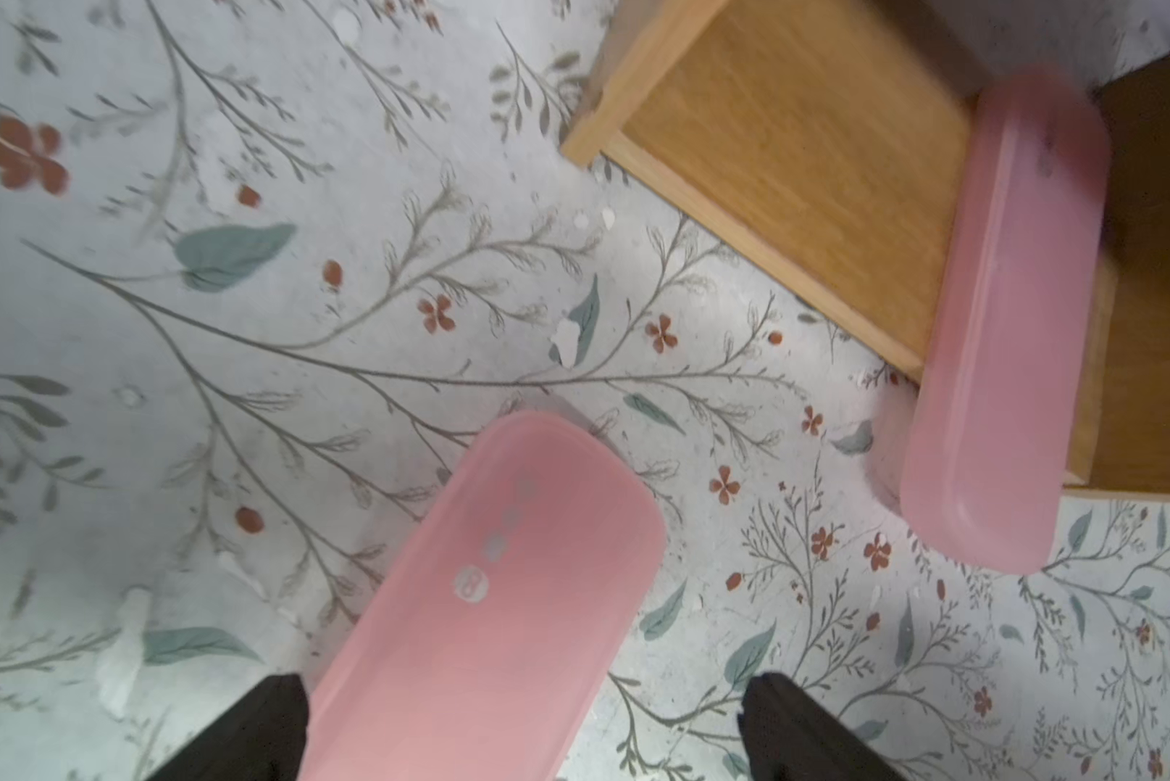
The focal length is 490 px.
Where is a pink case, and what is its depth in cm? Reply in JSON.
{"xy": [457, 689], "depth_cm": 14.9}
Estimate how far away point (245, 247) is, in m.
0.139
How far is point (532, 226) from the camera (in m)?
0.169
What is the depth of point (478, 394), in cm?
15.9
